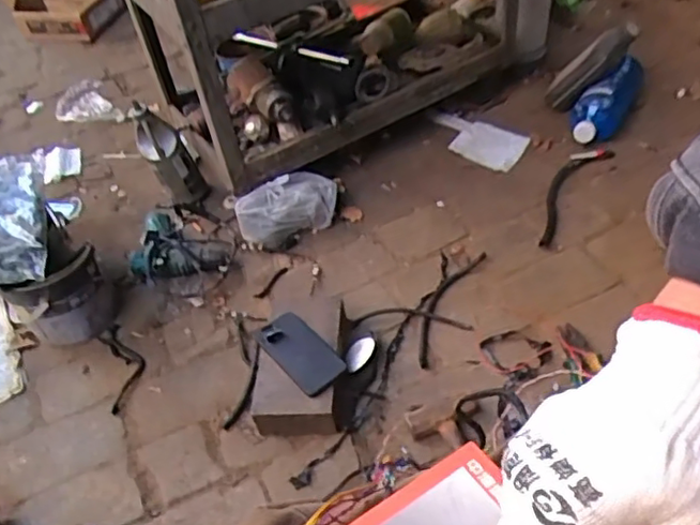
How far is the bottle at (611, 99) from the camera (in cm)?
134.8
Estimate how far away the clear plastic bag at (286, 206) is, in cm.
122.2
